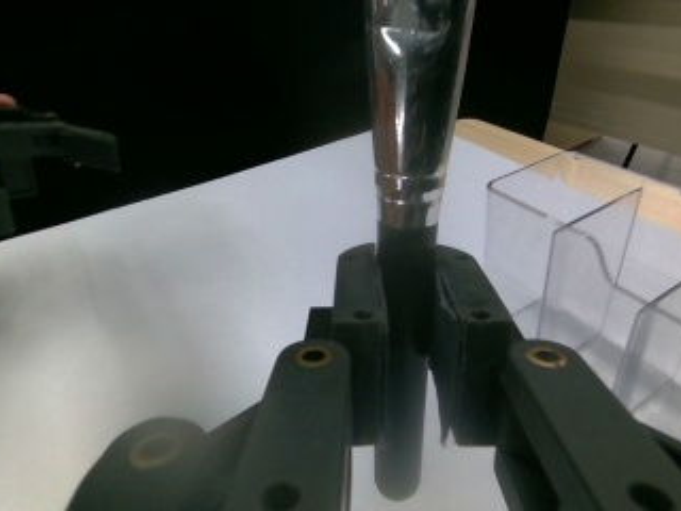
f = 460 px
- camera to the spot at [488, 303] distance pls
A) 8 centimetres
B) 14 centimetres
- A
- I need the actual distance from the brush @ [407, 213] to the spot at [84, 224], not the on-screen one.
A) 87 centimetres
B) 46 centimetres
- B
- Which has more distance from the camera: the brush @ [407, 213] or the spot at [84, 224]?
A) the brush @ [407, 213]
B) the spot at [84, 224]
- B
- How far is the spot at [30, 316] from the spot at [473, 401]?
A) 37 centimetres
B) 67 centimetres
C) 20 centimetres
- A
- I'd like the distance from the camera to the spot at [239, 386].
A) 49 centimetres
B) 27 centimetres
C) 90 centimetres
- B
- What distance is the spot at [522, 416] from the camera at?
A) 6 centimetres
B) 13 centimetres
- A
